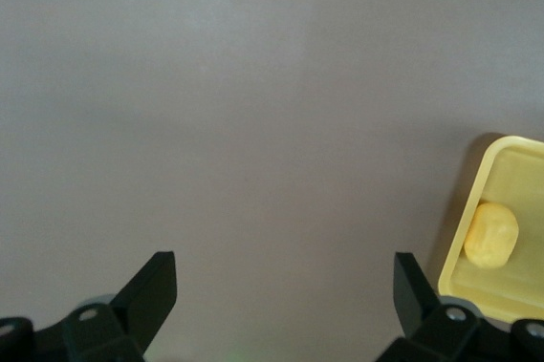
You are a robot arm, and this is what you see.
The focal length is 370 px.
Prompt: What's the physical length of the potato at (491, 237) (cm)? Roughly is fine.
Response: 9 cm or so.

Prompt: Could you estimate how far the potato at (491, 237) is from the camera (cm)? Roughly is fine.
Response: Somewhere near 49 cm.

